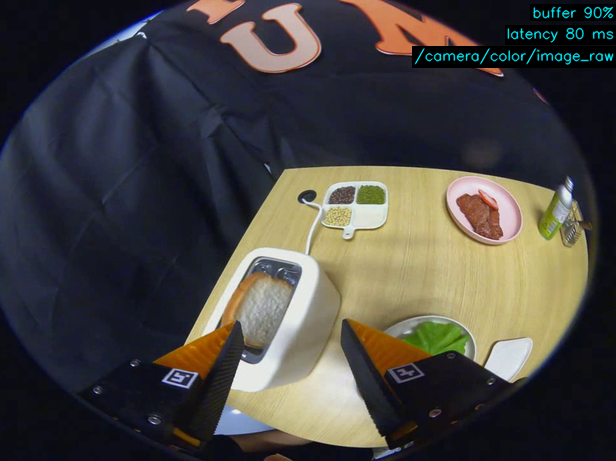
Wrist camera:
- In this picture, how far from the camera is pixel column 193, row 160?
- approximately 758 millimetres
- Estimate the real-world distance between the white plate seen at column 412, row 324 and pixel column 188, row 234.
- approximately 877 millimetres
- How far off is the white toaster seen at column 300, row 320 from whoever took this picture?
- approximately 209 millimetres
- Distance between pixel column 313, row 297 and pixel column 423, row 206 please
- approximately 380 millimetres
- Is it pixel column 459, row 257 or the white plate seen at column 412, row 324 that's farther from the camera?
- pixel column 459, row 257
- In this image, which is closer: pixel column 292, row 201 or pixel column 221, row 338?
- pixel column 221, row 338
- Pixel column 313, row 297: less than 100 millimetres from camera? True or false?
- false
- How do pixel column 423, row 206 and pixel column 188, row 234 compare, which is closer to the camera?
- pixel column 423, row 206
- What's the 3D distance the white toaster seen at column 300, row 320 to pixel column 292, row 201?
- approximately 464 millimetres
